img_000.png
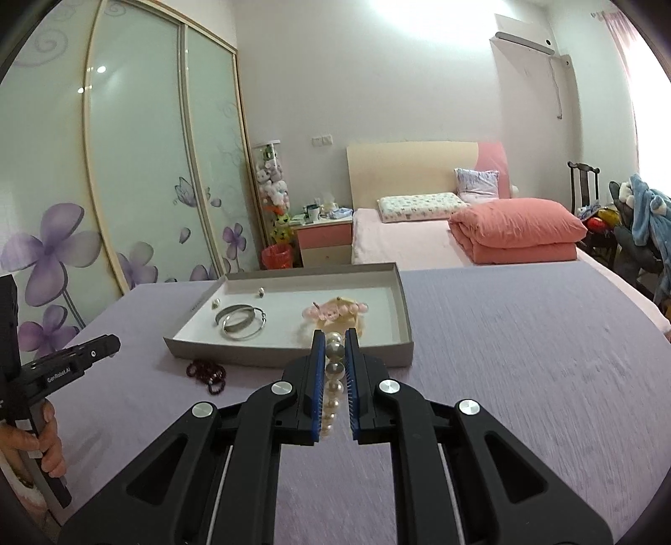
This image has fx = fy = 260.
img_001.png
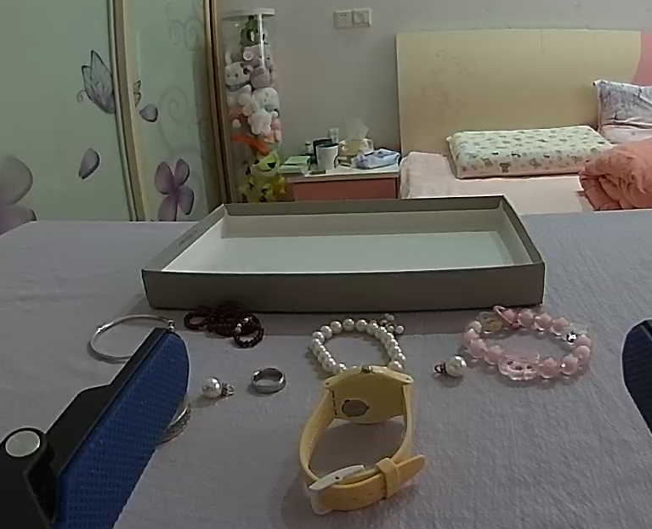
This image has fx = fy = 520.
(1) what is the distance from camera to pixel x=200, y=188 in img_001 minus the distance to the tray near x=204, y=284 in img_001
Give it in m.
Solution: about 1.90 m
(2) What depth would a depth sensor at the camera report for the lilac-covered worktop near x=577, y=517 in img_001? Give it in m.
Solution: about 0.19 m
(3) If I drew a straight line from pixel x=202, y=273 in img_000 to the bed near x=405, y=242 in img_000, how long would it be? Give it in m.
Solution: about 1.27 m
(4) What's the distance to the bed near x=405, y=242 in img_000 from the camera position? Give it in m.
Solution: about 1.44 m
